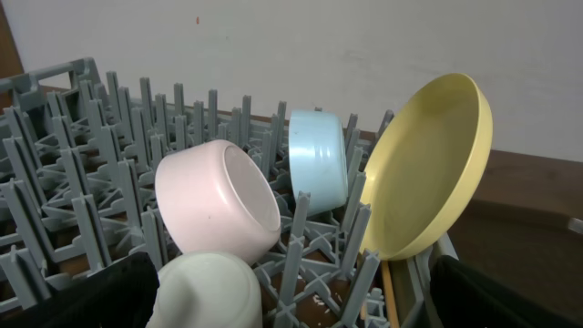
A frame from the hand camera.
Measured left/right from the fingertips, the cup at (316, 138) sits 2.1 centimeters to the right.
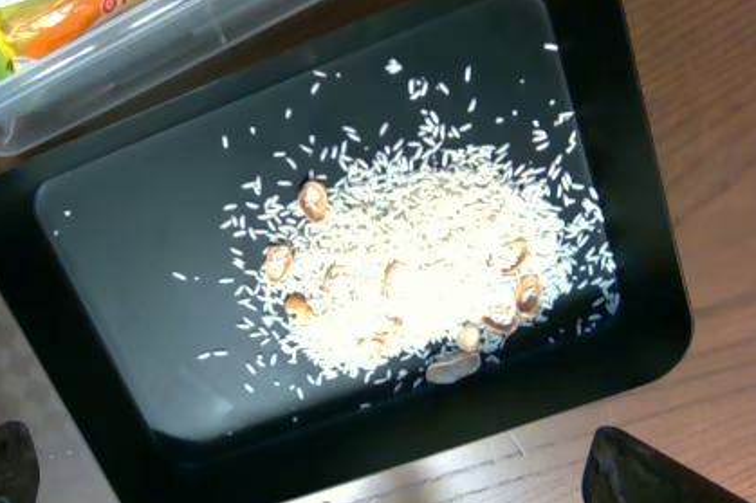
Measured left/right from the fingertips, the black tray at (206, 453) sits 5.3 centimeters to the left.
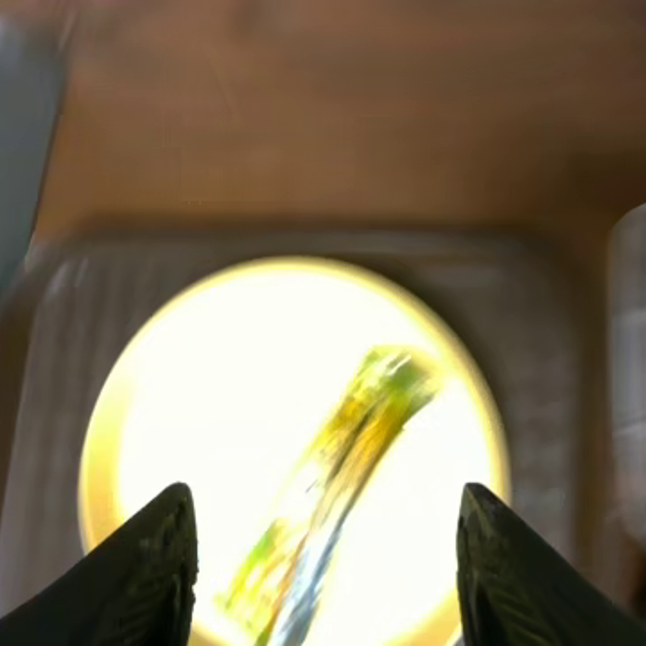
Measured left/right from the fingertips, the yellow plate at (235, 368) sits 4.0 centimeters to the left.
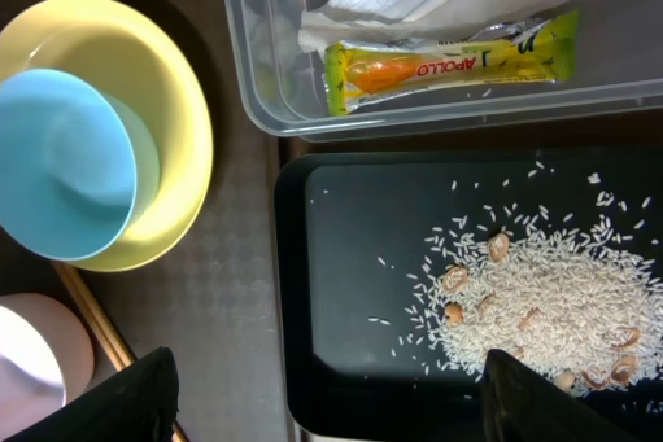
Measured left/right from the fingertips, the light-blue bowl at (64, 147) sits 19.3 centimeters to the left.
